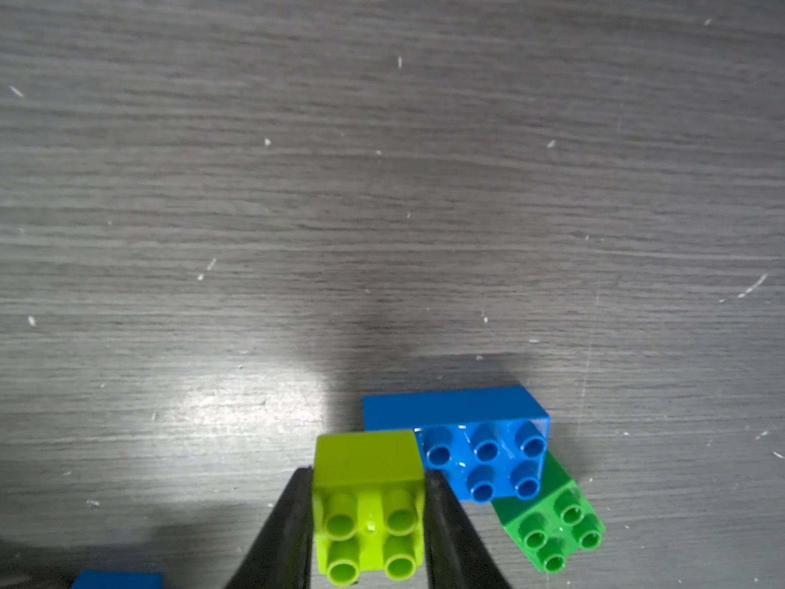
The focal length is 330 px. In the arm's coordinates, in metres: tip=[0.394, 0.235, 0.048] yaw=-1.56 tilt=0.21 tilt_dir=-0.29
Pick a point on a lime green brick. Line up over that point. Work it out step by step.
Lime green brick: pixel (370, 530)
Spot straight below the gripper: (381, 485)
Error right in the picture: about -0.003 m
Error up in the picture: about -0.005 m
Picture right, in the arm's axes = (cos(yaw), sin(yaw)) = (cos(-1.56), sin(-1.56)) = (0.011, -1.000)
Picture up, in the arm's axes = (-sin(yaw), cos(yaw)) = (1.000, 0.011)
Move = error right * picture right + error up * picture up = -0.003 * (0.011, -1.000) + (-0.005) * (1.000, 0.011) = (-0.005, 0.003) m
Goal = tip + move = (0.394, 0.235) + (-0.005, 0.003) = (0.389, 0.238) m
Distance to move = sqrt((-0.005)^2 + 0.003^2) = 0.006 m
Lined up before moving (within 0.02 m)? 0.006 < 0.02, so yes
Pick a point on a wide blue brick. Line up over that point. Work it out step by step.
Wide blue brick: pixel (453, 409)
Spot straight below the gripper: (381, 485)
Error right in the picture: about 0.026 m
Error up in the picture: about 0.009 m
Picture right, in the arm's axes = (cos(yaw), sin(yaw)) = (cos(-1.56), sin(-1.56)) = (0.011, -1.000)
Picture up, in the arm's axes = (-sin(yaw), cos(yaw)) = (1.000, 0.011)
Move = error right * picture right + error up * picture up = 0.026 * (0.011, -1.000) + 0.009 * (1.000, 0.011) = (0.009, -0.026) m
Goal = tip + move = (0.394, 0.235) + (0.009, -0.026) = (0.403, 0.209) m
Distance to move = sqrt(0.009^2 + (-0.026)^2) = 0.028 m
Lined up before moving (within 0.02 m)? 0.028 >= 0.02, so no
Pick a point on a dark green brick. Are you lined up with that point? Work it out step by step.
Dark green brick: pixel (555, 530)
Spot straight below the gripper: (381, 485)
Error right in the picture: about 0.069 m
Error up in the picture: about -0.039 m
Picture right, in the arm's axes = (cos(yaw), sin(yaw)) = (cos(-1.56), sin(-1.56)) = (0.011, -1.000)
Picture up, in the arm's axes = (-sin(yaw), cos(yaw)) = (1.000, 0.011)
Move = error right * picture right + error up * picture up = 0.069 * (0.011, -1.000) + (-0.039) * (1.000, 0.011) = (-0.038, -0.069) m
Goal = tip + move = (0.394, 0.235) + (-0.038, -0.069) = (0.356, 0.166) m
Distance to move = sqrt((-0.038)^2 + (-0.069)^2) = 0.079 m
Lined up (within 0.02 m)? 0.079 >= 0.02, so no
